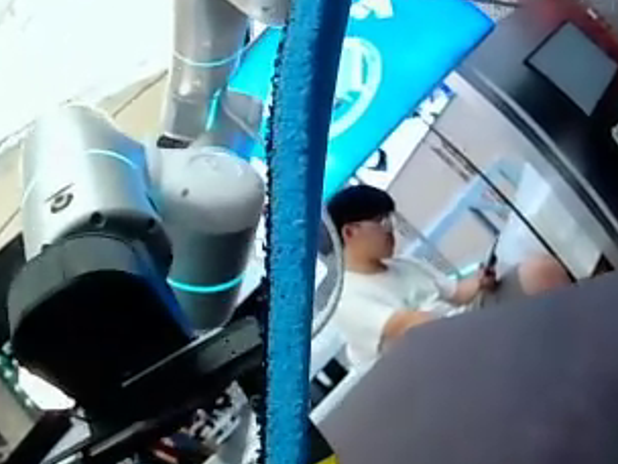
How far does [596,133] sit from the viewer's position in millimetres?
1526

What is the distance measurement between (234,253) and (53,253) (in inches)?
8.09

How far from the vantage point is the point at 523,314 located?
1.533ft

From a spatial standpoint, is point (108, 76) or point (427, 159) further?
point (108, 76)

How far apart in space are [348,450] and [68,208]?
0.516m

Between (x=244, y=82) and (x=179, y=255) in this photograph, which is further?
(x=244, y=82)

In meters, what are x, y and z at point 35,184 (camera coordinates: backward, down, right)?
(-0.248, -0.041, -0.182)

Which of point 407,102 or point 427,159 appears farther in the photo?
point 427,159

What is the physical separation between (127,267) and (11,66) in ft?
18.074

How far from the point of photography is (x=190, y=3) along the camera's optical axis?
378 millimetres

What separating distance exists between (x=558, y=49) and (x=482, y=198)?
1277 millimetres

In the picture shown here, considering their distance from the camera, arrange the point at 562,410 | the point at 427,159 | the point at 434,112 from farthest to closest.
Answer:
1. the point at 427,159
2. the point at 434,112
3. the point at 562,410

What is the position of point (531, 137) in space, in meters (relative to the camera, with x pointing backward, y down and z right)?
(-1.572, -0.425, 0.899)

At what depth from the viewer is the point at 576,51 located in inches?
63.52

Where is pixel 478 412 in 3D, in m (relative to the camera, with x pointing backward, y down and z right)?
(-0.364, 0.166, 0.166)

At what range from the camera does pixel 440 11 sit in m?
1.453

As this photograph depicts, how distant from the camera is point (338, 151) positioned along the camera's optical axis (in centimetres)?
160.0

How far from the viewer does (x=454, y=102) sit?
3006 mm

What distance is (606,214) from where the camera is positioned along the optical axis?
1.481 meters

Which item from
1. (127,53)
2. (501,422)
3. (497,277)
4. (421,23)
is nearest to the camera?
(501,422)

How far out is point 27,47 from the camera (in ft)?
12.851

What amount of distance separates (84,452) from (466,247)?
10.012 ft

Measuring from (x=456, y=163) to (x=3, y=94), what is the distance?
5.139 metres
